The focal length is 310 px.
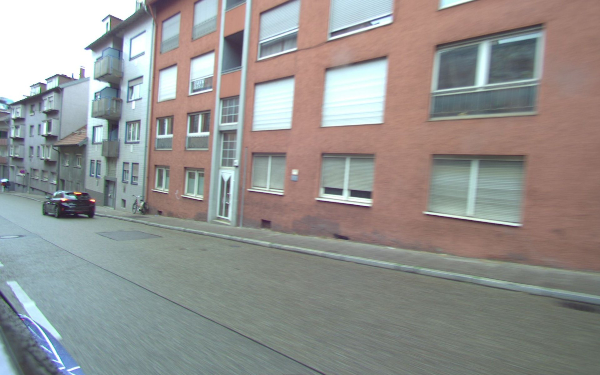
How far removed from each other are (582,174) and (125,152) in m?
23.1

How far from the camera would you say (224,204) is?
550 inches

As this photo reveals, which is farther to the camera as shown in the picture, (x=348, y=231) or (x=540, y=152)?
(x=348, y=231)

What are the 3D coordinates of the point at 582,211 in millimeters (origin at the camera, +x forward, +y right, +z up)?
(6027, 5544, -473)

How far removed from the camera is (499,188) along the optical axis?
7.07 meters

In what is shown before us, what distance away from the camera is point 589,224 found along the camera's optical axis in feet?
19.5

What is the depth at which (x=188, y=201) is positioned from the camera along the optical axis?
51.2ft

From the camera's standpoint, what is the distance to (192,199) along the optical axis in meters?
15.5

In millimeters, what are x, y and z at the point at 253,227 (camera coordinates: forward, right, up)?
(12357, -1657, -1558)

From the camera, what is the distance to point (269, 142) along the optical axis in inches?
466

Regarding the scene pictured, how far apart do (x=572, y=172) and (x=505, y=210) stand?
1.38m

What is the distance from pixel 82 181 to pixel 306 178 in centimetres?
2563

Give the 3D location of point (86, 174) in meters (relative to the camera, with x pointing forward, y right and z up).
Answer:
(26.91, -18.00, 0.99)

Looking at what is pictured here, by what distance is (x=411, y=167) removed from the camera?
8248 millimetres

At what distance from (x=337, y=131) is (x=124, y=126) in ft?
58.8

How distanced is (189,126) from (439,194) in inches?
504

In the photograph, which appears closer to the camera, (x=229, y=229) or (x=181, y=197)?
(x=229, y=229)

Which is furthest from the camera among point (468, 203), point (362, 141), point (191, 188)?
point (191, 188)

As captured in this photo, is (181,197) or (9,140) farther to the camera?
(9,140)

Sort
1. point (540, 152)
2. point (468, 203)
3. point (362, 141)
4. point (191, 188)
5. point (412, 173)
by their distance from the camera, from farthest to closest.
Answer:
point (191, 188) → point (362, 141) → point (412, 173) → point (468, 203) → point (540, 152)

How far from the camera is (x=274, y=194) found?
38.1 ft

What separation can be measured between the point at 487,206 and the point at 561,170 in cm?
153

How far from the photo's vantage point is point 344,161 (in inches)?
387
